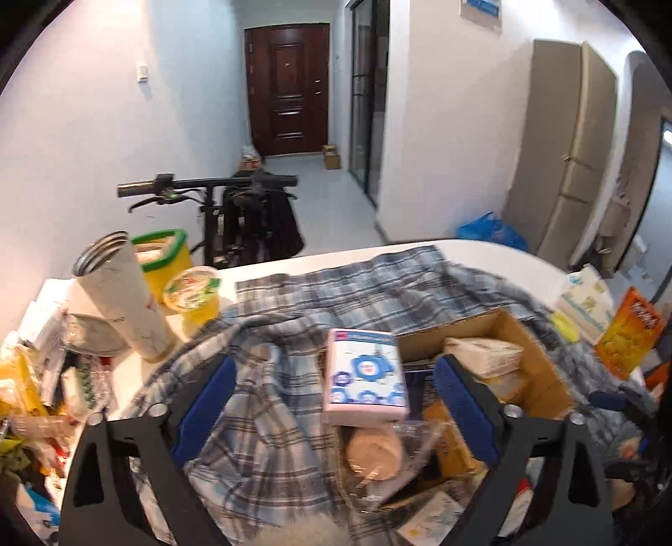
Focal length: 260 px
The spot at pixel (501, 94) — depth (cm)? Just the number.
103.4
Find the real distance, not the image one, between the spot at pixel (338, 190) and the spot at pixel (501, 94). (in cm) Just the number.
186.7
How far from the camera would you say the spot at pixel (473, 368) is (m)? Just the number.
0.192
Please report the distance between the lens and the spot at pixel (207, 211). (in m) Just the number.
0.584
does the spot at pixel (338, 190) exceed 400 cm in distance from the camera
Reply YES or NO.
NO.
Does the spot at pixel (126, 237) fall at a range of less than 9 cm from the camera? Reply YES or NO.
NO.
